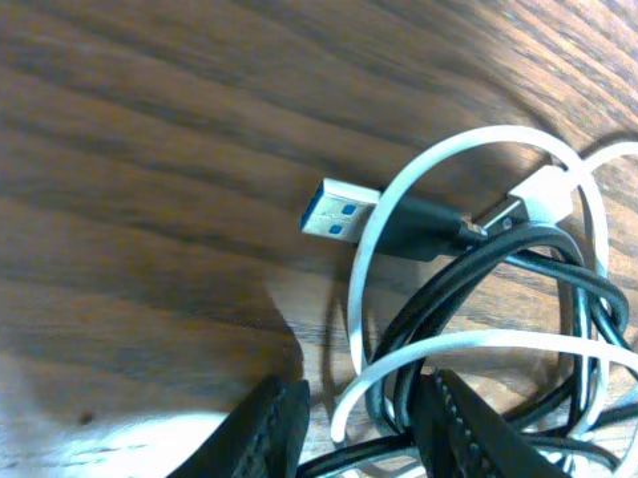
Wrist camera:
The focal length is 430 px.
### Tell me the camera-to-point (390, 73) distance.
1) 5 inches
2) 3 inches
2

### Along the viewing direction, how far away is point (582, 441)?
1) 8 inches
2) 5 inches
2

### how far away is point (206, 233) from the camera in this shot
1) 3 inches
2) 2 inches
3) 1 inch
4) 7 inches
1

